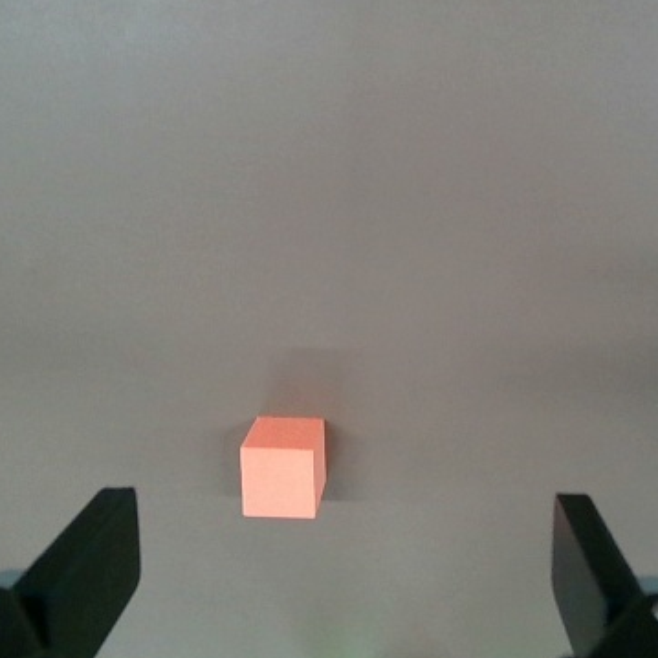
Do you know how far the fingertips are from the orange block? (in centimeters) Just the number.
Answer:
43.4
